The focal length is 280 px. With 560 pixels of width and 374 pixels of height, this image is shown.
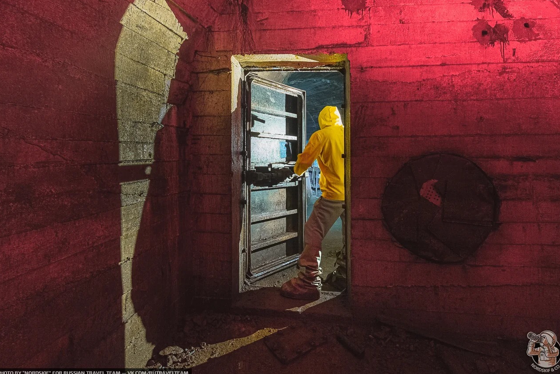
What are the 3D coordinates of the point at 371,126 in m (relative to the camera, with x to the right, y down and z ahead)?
(0.87, -0.57, 2.61)

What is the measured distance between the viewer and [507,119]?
2.45 meters

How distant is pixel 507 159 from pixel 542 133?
13.8 inches

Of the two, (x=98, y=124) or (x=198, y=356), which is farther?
(x=198, y=356)

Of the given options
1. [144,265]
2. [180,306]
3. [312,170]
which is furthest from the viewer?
[312,170]

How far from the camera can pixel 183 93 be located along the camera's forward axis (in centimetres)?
275

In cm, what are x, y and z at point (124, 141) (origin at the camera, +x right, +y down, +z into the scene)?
(-114, -33, 203)

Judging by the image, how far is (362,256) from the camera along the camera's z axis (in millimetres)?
2691

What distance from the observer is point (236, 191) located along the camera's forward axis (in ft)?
9.87

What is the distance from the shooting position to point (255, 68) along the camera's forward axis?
123 inches

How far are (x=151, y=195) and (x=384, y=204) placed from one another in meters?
2.10

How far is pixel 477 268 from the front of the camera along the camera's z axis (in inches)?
99.3

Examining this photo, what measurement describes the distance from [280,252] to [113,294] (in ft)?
8.35

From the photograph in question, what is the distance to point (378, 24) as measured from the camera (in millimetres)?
2599

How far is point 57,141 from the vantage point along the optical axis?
5.02 ft

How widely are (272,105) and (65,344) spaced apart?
3.38m

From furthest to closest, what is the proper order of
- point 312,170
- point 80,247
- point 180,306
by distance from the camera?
point 312,170 → point 180,306 → point 80,247

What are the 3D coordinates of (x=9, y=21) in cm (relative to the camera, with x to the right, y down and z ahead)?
(-125, -76, 128)

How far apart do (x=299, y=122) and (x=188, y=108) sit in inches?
80.5

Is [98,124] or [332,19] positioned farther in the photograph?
[332,19]

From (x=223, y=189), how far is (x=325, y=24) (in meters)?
1.92

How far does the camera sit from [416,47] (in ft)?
8.37

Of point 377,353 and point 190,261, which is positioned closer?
point 377,353
